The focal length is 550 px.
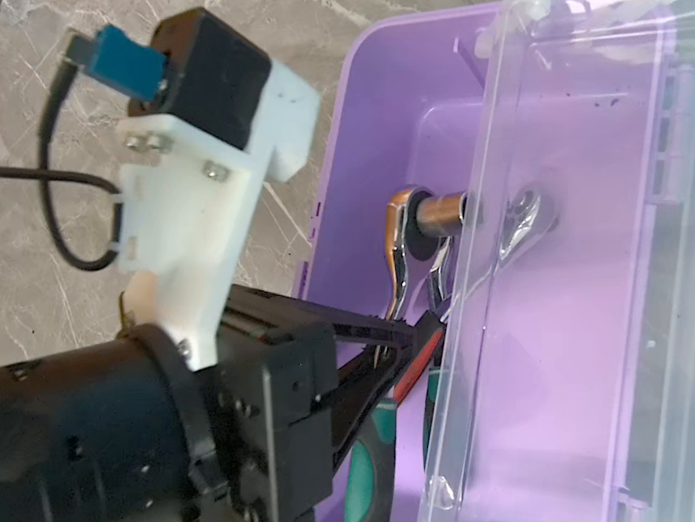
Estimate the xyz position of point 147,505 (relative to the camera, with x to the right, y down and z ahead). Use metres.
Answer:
(-0.051, 0.061, 0.151)

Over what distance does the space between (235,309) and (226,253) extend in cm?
2.4

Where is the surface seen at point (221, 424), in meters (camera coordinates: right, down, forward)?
(-0.036, 0.045, 0.166)

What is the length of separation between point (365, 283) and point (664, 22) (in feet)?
0.596

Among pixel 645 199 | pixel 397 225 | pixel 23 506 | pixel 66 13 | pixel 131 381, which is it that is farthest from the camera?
pixel 66 13

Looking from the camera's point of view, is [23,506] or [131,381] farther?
[131,381]

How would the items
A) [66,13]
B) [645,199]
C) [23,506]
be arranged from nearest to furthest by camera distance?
[23,506]
[645,199]
[66,13]

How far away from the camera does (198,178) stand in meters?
0.167

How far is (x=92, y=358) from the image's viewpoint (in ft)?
0.529

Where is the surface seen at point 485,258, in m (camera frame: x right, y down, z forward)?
(0.052, -0.001, 0.198)

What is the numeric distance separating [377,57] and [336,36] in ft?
0.396

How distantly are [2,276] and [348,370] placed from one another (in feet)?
1.583

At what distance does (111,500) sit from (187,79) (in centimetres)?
10.3

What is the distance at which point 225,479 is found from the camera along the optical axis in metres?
0.165

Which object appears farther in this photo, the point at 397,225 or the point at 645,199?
the point at 397,225

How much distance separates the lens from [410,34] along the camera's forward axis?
0.276 metres

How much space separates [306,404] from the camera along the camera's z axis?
15.6cm

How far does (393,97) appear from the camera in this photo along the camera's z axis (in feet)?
1.020

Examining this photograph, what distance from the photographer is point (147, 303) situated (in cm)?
17.7

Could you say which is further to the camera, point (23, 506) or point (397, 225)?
point (397, 225)

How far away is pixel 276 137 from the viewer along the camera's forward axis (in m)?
0.172

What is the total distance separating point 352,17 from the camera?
393mm

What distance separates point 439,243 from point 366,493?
0.126 meters
